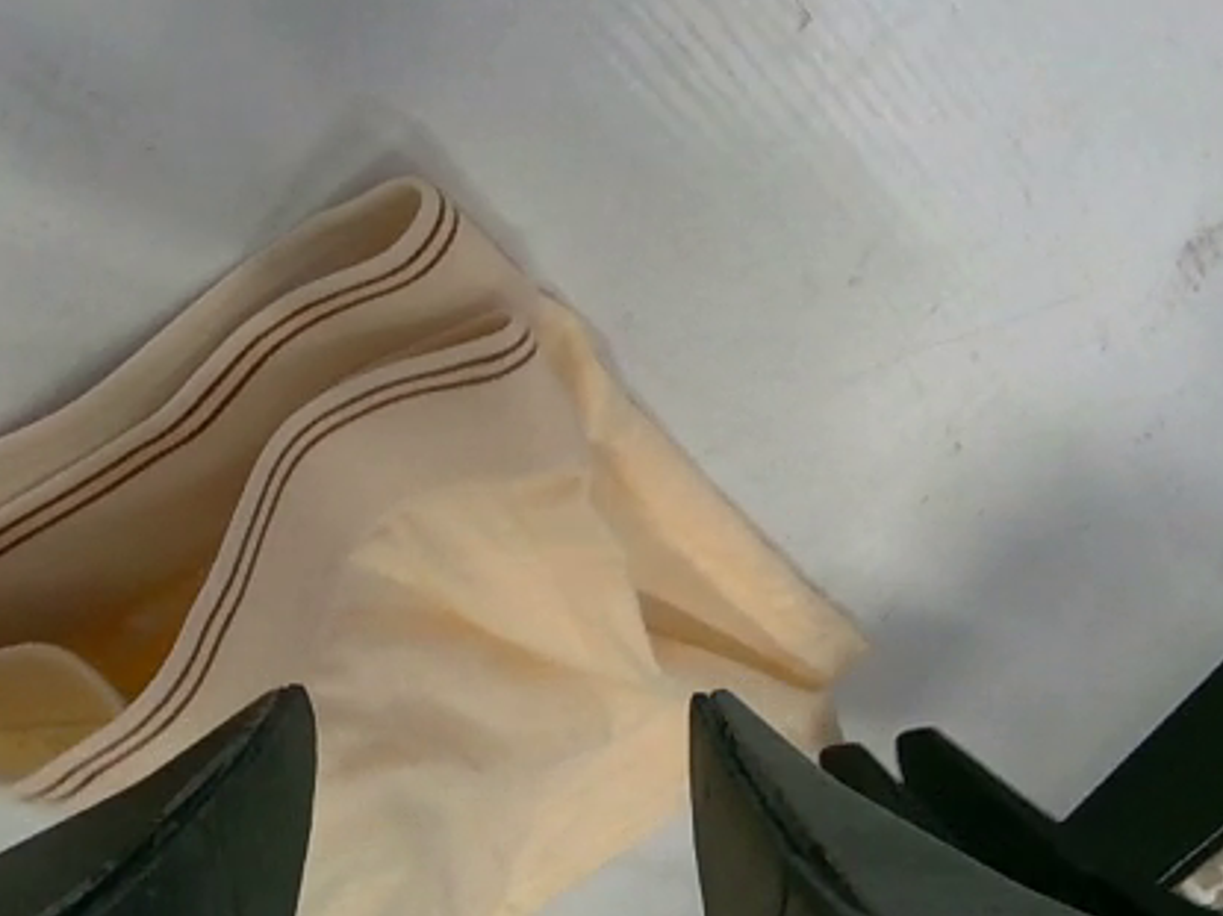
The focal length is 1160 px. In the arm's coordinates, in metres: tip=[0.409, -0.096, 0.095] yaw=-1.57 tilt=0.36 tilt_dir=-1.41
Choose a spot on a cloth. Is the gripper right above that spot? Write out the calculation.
Cloth: pixel (369, 481)
Going straight down, the gripper lands at: (373, 380)
Error right in the picture ≈ -0.004 m
Error up in the picture ≈ -0.018 m
Picture right, in the arm's axes = (cos(yaw), sin(yaw)) = (cos(-1.57), sin(-1.57)) = (0.001, -1.000)
Picture up, in the arm's axes = (-sin(yaw), cos(yaw)) = (1.000, 0.001)
Move = error right * picture right + error up * picture up = -0.004 * (0.001, -1.000) + (-0.018) * (1.000, 0.001) = (-0.018, 0.004) m
Target = tip + move = (0.409, -0.096) + (-0.018, 0.004) = (0.391, -0.092) m
Distance to move = sqrt((-0.018)^2 + 0.004^2) = 0.018 m
Lined up (within 0.02 m)? 0.018 < 0.02, so yes
